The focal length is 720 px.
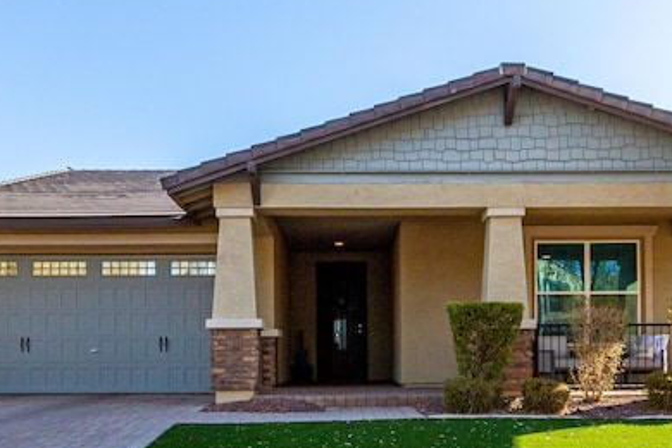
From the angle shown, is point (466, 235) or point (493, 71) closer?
point (493, 71)

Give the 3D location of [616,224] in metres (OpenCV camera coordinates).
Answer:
(5.50, 0.02, 13.99)

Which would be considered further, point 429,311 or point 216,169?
point 429,311

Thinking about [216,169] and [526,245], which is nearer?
[216,169]

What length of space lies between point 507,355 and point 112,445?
5722mm

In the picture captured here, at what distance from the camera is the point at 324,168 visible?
11.7 meters

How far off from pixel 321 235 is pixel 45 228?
215 inches

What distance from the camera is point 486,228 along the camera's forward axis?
466 inches

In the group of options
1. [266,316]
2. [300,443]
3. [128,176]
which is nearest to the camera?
[300,443]

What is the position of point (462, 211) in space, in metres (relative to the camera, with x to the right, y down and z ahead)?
(2.11, -0.21, 11.94)

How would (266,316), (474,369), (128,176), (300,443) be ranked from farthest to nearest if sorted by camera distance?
(128,176), (266,316), (474,369), (300,443)

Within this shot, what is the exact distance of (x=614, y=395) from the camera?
11.6 metres

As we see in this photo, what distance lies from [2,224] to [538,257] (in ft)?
33.5

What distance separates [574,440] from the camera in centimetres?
820

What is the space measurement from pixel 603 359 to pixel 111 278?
9.25m

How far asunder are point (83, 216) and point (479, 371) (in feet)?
25.4

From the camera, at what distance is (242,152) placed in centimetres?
1126

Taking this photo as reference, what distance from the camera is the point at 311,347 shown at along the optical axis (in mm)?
17729

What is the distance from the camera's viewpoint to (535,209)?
11.9 m

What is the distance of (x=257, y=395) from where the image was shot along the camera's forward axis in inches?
461

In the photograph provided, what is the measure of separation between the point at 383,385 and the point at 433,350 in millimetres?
1706

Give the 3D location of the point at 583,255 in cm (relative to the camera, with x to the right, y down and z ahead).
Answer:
(490, 64, 1410)

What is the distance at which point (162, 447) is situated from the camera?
26.0 ft
